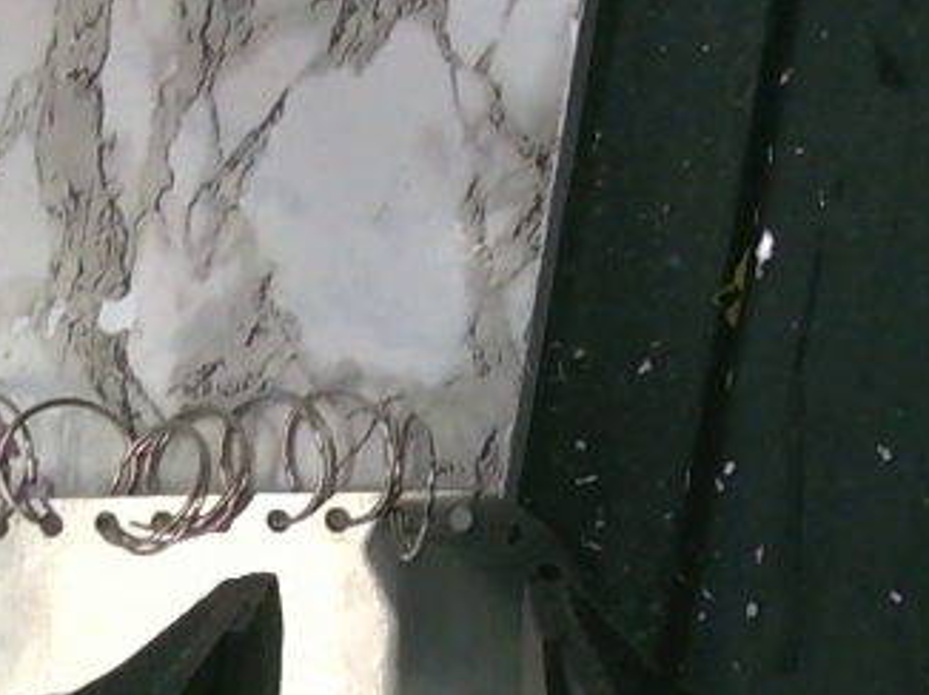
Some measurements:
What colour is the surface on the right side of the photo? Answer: Dark green, nearly black
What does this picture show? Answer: A marble-patterned surface and a pale sheet with wire loops through its holes lie beside a dark, speckled surface, with dark gripper fingers at the bottom edge.
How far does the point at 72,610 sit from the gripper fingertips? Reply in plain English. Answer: The straight-line distance between the gripper tips and the point at 72,610 is 3.2 inches.
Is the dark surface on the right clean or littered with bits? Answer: It is littered with small pale bits.
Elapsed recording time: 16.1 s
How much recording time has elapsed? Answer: 16.1 s
